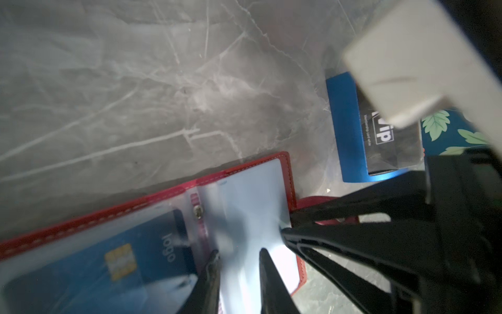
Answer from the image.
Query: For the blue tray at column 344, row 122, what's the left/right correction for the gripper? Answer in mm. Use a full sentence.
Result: To be in line with the blue tray at column 344, row 122, the fingertips should slide 101 millimetres to the right.
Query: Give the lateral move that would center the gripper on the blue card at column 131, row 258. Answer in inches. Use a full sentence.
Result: The lateral offset of the blue card at column 131, row 258 from the gripper fingertips is 2.0 inches to the left.
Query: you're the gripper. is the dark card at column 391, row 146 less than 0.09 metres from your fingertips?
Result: No
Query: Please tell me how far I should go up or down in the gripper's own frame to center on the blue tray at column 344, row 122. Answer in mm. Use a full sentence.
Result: The up/down offset of the blue tray at column 344, row 122 from the tool axis, in the gripper's frame, is 37 millimetres up.
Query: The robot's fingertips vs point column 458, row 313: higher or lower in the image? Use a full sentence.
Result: In the image, the robot's fingertips appear higher than point column 458, row 313.
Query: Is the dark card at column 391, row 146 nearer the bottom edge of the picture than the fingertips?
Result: No.
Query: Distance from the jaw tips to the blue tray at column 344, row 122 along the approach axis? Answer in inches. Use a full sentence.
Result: Along where the gripper points, the separation between its tips and the blue tray at column 344, row 122 is 4.4 inches.
